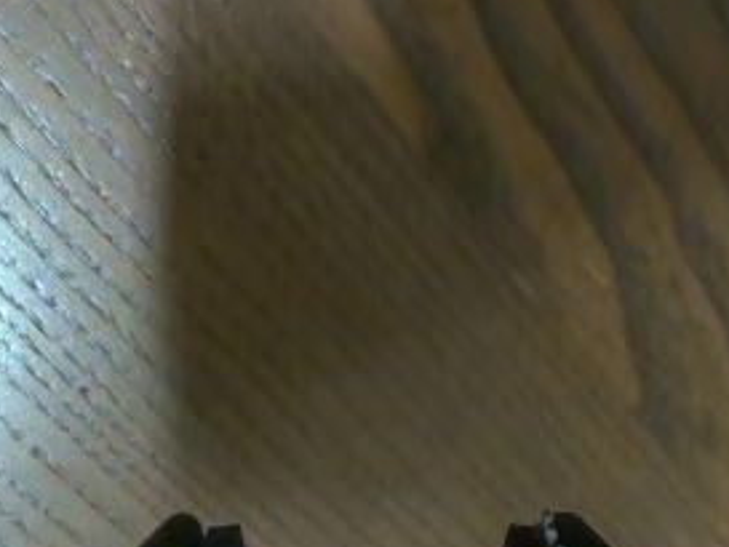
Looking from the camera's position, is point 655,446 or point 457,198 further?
point 655,446

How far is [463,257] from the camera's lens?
0.134m

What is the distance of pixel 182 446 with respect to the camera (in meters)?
0.133

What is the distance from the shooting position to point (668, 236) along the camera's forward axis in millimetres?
141

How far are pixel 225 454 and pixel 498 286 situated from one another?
5.0 centimetres

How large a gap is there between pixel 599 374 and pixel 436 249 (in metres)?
0.037

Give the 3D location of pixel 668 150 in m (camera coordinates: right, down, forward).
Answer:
(0.048, -0.020, 0.137)

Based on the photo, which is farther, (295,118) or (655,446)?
(655,446)

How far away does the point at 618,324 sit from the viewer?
14.3 centimetres

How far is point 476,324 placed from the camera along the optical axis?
0.451 feet

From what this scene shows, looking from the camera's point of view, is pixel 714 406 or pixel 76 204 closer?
pixel 76 204

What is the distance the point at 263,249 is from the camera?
0.127m

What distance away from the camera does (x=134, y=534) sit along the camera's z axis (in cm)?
13.5

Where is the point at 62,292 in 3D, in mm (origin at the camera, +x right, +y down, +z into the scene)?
(-42, 3, 122)

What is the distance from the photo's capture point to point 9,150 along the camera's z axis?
11.6 centimetres

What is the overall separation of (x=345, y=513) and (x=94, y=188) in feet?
0.213

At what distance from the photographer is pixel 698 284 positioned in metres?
0.145

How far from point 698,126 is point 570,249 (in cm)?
2.8

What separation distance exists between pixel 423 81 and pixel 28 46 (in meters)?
0.054

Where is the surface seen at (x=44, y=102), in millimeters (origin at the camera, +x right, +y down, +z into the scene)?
(-42, -23, 115)
